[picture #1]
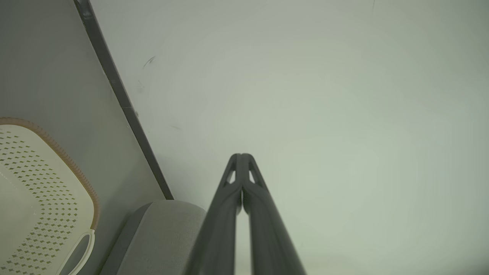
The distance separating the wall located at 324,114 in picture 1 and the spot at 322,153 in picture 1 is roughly 13.2 centimetres.
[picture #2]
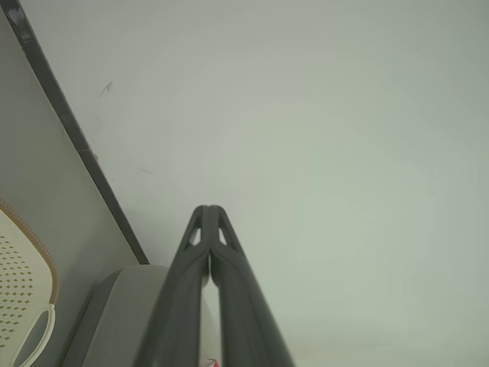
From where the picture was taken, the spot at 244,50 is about 41.3 centimetres away.
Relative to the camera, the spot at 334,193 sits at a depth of 53.8 centimetres.
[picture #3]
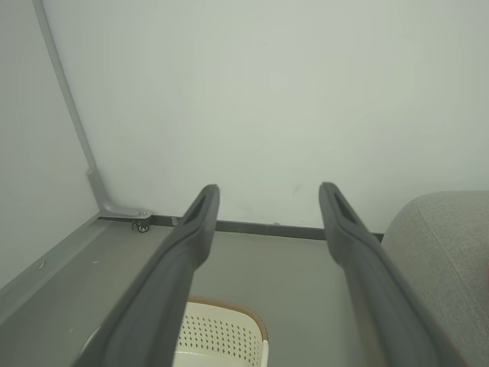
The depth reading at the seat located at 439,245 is 37.1 centimetres.
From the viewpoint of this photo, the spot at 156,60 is 80.4 centimetres away.
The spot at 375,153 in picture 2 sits 49.2 centimetres from the camera.
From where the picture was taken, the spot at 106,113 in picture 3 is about 93.4 centimetres away.
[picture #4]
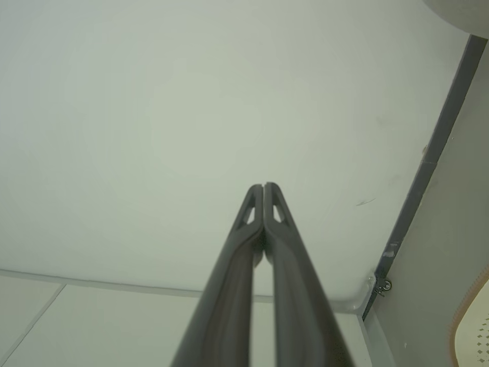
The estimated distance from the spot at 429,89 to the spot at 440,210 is 35.2 centimetres.
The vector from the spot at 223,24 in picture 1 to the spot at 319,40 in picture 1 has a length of 21.2 centimetres.
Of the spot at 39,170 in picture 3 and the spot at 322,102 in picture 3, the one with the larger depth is the spot at 39,170 in picture 3.
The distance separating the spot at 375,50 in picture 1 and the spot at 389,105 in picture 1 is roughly 14.6 centimetres.
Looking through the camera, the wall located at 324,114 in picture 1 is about 46.8 centimetres away.
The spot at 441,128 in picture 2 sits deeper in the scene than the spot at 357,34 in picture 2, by 7.0 centimetres.
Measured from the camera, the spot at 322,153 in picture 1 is 54.5 centimetres away.
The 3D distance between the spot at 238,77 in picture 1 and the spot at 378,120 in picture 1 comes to 38.1 centimetres.
